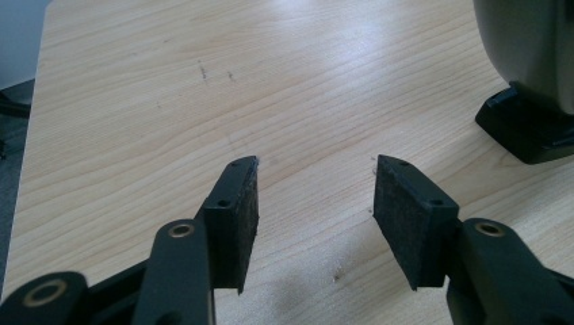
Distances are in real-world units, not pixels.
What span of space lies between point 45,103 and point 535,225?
365mm

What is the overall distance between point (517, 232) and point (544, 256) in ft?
0.046

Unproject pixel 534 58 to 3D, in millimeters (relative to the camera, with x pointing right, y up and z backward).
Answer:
(96, 40, -112)

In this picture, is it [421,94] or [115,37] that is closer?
[421,94]

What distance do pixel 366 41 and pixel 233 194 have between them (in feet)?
0.734

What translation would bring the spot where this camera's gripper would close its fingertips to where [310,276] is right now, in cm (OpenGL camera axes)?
(0.2, -5.1, -3.3)

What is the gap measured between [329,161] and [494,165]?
0.096m

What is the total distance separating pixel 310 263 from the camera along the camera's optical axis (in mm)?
149

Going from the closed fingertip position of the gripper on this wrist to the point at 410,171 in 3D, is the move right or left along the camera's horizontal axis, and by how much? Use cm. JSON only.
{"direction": "right", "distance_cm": 2.8}

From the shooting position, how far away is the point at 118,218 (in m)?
0.178

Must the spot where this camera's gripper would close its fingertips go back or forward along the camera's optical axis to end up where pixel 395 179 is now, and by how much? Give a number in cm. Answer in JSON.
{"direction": "back", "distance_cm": 2.3}

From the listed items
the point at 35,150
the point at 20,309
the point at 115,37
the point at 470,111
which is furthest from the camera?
the point at 115,37

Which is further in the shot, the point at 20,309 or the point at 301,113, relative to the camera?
the point at 301,113

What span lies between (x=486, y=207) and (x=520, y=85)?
6.3 cm

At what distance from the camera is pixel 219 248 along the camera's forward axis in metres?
0.077

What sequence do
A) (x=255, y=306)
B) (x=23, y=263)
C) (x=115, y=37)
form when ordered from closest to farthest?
(x=255, y=306) < (x=23, y=263) < (x=115, y=37)

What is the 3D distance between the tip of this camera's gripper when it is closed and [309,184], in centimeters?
6.5

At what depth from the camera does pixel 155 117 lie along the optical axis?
228 millimetres

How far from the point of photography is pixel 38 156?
218 mm

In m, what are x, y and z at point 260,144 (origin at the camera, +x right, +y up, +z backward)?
(-0.017, 0.012, -0.200)

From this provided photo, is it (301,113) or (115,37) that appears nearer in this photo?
(301,113)

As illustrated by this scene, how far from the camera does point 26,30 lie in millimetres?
1094

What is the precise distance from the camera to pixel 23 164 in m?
0.214

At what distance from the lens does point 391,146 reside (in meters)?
0.186

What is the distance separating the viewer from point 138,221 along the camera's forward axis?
6.89 inches

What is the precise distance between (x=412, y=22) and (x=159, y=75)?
0.764 ft

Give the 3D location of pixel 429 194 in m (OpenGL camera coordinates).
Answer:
(0.038, -0.009, -0.078)
